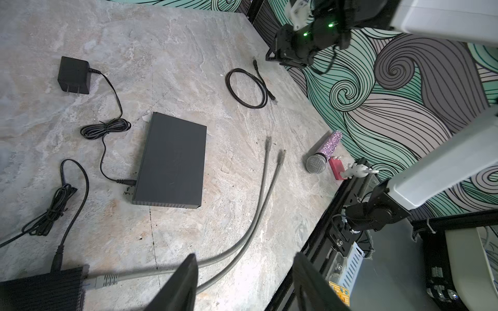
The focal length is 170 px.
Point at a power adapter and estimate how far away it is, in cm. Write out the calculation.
Position in the image: (75, 73)
Edge pixels: (72, 92), (77, 59)
Span in pixels = sqrt((77 - 72)^2 + (92 - 59)^2) = 33 px
Actual span: about 5.5 cm
Depth = focal length * actual span / span in pixels = 170 * 5.5 / 33 = 28.3 cm
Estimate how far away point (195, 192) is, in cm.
30.4
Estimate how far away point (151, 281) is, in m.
0.248
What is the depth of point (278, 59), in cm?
42.6
